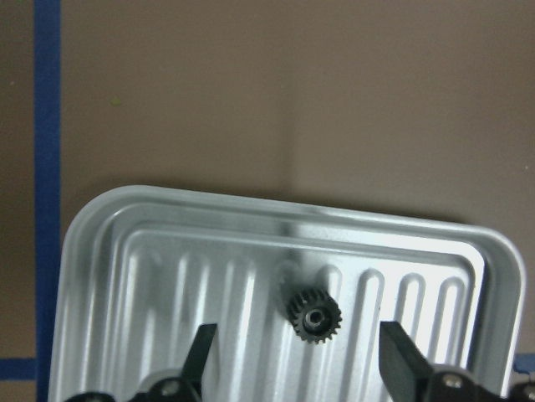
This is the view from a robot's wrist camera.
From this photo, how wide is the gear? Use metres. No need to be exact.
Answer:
approximately 0.02 meters
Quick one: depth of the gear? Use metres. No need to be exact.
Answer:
approximately 0.17 meters
